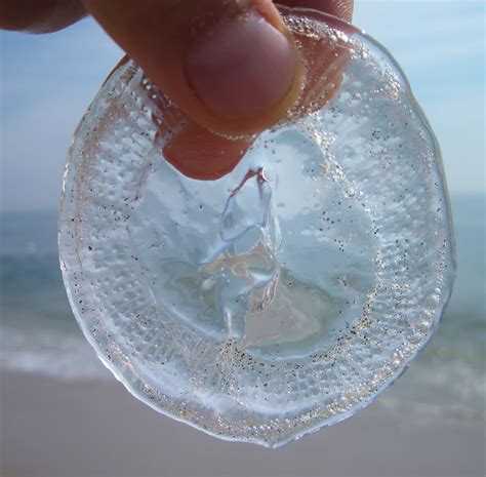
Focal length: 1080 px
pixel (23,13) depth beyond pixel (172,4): 0.067 m
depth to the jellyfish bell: 0.157 m
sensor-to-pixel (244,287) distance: 0.157 m
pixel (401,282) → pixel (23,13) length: 0.091 m
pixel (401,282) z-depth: 0.153 m
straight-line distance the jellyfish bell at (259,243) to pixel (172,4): 0.040 m
